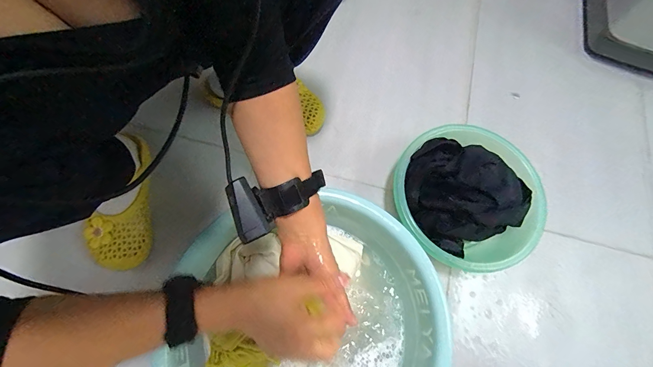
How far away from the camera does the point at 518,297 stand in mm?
551

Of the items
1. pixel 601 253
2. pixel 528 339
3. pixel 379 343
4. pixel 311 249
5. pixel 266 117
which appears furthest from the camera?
pixel 601 253

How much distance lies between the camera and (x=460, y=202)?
1.626ft

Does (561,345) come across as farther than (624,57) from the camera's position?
No

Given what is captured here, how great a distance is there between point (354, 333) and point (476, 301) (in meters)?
0.22

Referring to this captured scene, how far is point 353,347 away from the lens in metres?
0.47

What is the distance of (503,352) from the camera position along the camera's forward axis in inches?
20.60

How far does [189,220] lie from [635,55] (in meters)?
1.06

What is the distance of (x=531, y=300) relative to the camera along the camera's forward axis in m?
0.55

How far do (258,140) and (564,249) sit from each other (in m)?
0.61

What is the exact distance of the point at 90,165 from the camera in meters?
0.38

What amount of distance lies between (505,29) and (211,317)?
960 mm

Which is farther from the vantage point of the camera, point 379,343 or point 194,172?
point 194,172

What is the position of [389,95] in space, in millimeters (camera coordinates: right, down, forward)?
(143, -200, 707)

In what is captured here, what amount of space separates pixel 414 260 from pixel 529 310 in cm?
27.1

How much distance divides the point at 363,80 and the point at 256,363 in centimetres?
59.1

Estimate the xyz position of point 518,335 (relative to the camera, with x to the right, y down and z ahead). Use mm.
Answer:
(327, 259, 532)

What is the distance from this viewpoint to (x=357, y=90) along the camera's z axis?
2.297ft

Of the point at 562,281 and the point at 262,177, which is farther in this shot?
the point at 562,281

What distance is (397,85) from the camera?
72.0 centimetres

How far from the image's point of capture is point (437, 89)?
714mm

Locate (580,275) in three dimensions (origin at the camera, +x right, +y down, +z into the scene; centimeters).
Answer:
(47.0, 17.1, 57.7)

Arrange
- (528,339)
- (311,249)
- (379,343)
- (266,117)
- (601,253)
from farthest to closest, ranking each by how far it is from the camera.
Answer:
(601,253) > (528,339) > (379,343) > (311,249) > (266,117)
